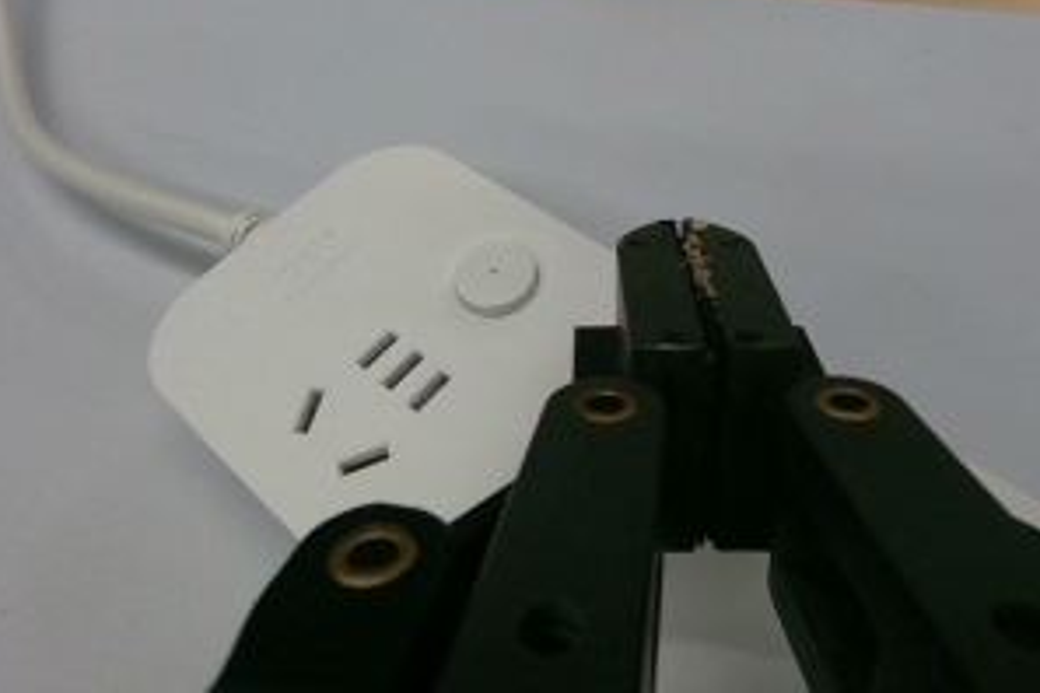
Query: How far off is the round button from whoever took this picture?
A. 131 millimeters
B. 266 millimeters
Result: A
Query: What's the actual width across the round button?
Result: 14 millimeters
